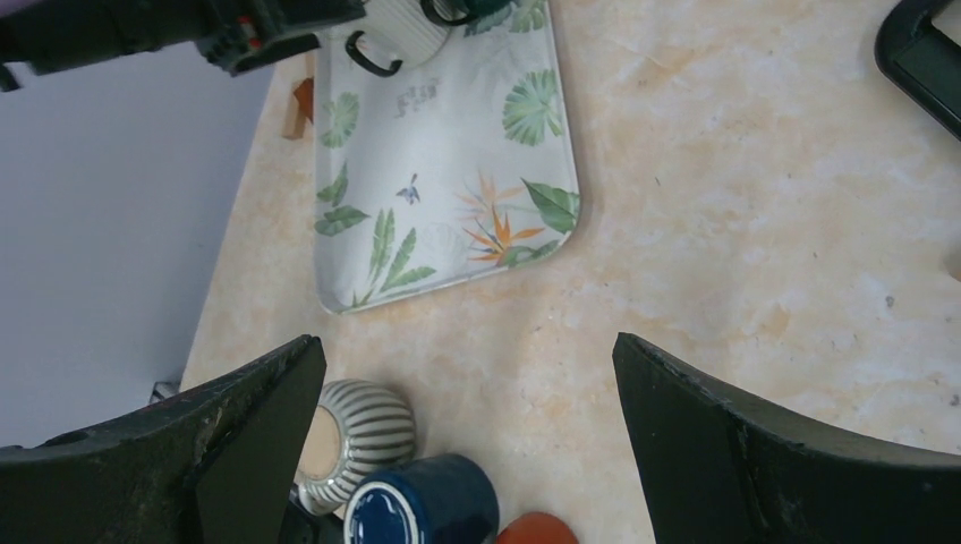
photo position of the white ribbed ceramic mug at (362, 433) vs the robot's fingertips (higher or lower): lower
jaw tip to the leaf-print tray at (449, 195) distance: 12.9 inches
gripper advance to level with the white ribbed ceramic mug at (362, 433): 2.9 inches
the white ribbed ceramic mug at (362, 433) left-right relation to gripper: left
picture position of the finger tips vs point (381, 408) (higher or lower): higher
